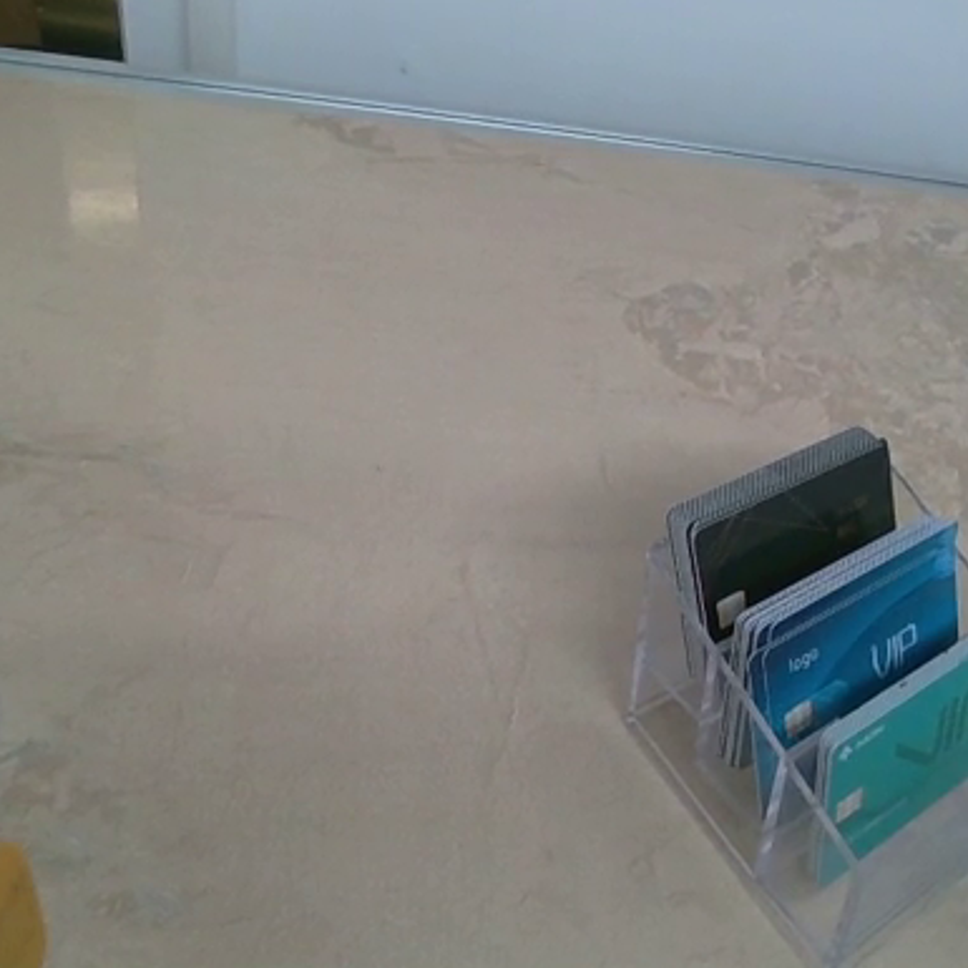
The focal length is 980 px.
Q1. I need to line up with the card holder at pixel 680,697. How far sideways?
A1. 5.0 cm to the right

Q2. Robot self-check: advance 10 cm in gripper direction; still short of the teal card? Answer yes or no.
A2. yes

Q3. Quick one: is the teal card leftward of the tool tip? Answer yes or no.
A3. no

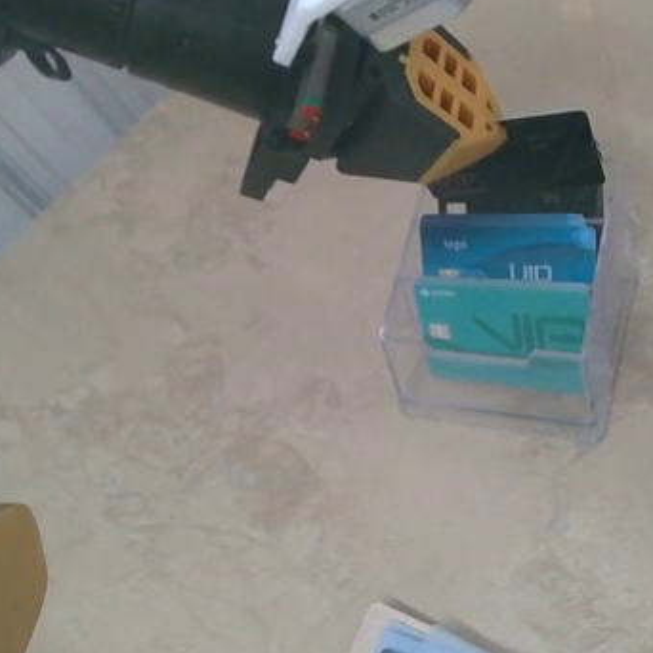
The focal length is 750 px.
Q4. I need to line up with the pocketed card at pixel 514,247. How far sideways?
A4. 4.6 cm to the right

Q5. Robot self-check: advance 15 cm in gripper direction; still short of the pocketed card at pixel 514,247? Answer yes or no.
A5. yes

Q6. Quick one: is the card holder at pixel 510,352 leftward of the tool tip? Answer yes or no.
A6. no

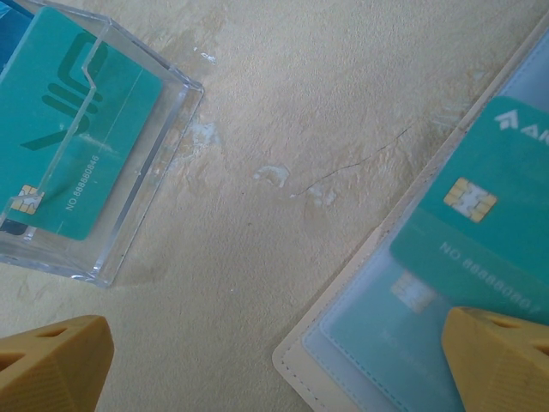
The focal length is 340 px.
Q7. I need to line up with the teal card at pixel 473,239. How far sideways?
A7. 5.6 cm to the right

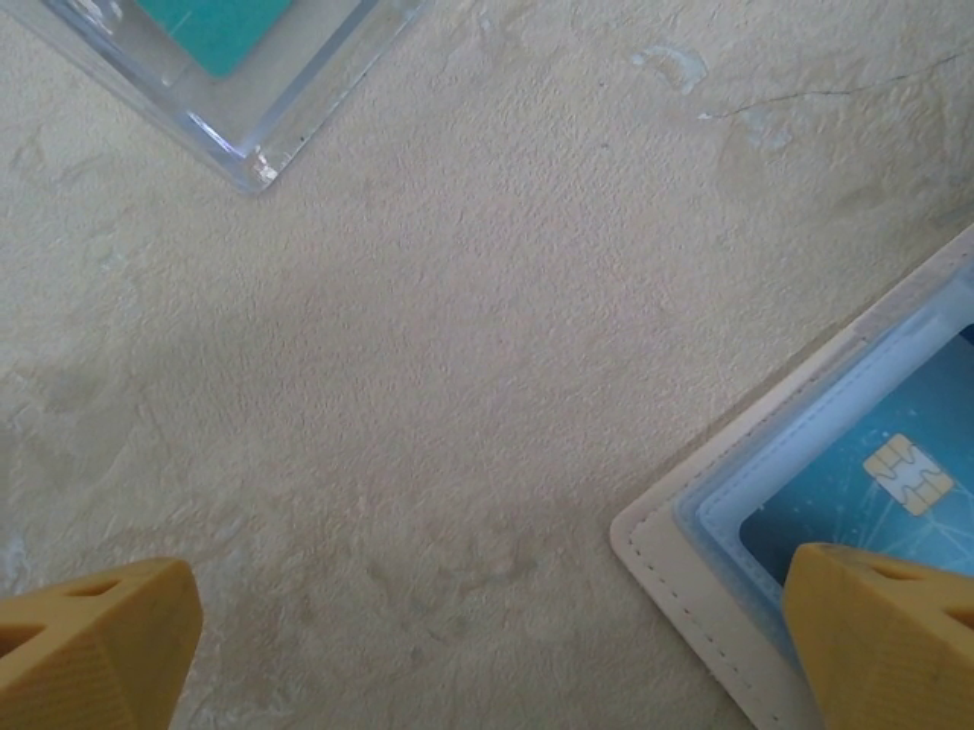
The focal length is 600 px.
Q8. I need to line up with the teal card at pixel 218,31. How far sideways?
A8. 5.5 cm to the left

